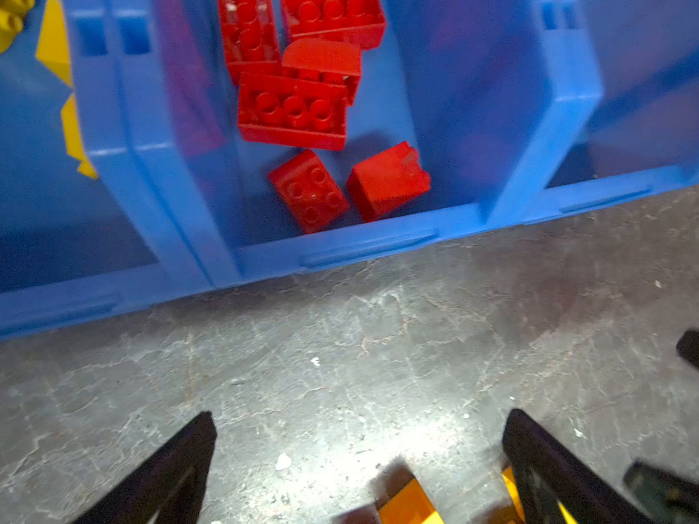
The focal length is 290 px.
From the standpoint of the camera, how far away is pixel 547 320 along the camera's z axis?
0.223 metres

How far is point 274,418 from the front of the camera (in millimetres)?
187

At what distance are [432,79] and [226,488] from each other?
26.6 centimetres

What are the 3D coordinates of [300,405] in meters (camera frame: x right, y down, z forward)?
(-0.031, 0.086, 0.191)

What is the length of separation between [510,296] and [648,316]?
0.131m

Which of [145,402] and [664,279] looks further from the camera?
[664,279]

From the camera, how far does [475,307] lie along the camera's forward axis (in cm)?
21.5

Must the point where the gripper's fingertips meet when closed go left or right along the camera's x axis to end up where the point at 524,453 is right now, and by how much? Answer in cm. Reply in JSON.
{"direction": "right", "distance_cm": 4.7}

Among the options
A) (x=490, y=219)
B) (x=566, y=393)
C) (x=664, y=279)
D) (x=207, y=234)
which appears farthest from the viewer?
(x=664, y=279)

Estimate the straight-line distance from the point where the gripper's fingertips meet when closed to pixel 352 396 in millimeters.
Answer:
107

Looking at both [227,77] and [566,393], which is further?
[566,393]

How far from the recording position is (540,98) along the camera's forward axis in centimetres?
11.2

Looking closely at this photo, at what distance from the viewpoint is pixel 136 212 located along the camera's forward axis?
98 millimetres

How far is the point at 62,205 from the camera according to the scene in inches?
6.93

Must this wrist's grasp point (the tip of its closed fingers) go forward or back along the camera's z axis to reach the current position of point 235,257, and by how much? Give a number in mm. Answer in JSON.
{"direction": "forward", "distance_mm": 37}

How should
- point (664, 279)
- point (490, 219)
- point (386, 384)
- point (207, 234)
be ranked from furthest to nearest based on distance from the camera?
point (664, 279) > point (386, 384) > point (490, 219) > point (207, 234)

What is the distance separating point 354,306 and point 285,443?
0.090 meters

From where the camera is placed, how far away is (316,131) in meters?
0.186

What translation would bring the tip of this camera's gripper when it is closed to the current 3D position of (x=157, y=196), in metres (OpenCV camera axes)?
(-0.063, -0.069, 0.000)

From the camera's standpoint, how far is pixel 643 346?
23.5 centimetres

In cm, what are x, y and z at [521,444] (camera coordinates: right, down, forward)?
(5.0, 4.9, 8.4)

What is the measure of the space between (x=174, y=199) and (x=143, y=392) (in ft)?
0.451

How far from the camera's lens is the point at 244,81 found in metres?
0.176

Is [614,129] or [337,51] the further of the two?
[614,129]

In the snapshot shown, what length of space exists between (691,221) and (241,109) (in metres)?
0.385

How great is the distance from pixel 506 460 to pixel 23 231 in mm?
334

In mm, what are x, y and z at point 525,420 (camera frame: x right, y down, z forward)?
(51, 43, 83)
